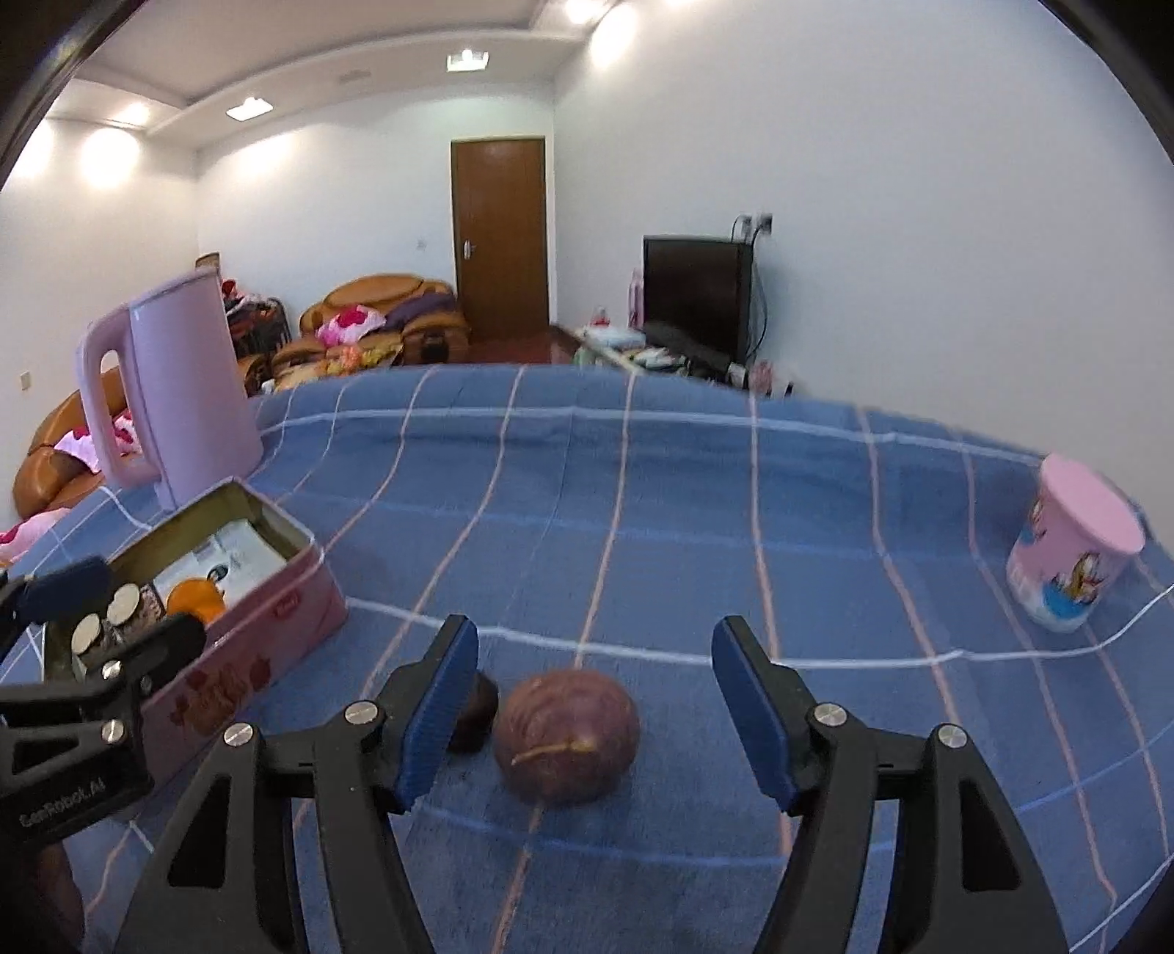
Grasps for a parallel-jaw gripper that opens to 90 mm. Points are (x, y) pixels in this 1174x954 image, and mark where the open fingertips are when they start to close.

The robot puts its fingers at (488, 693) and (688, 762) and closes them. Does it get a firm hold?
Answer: Yes

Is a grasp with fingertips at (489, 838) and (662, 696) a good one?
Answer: Yes

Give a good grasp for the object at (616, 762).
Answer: [[482, 738], [655, 736]]

